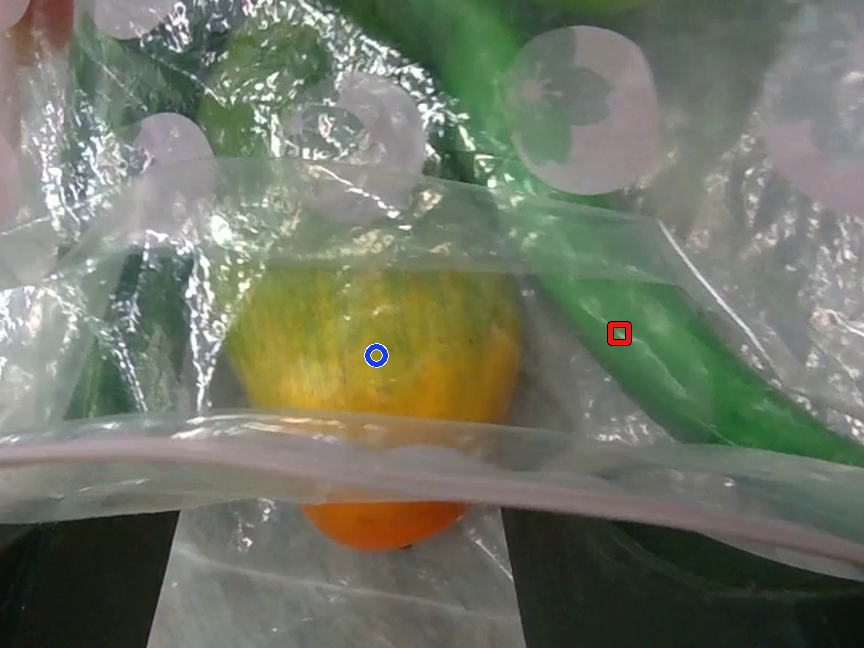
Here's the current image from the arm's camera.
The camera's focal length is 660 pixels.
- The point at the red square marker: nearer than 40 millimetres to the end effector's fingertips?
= no
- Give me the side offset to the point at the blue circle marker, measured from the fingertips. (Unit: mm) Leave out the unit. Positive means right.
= 8
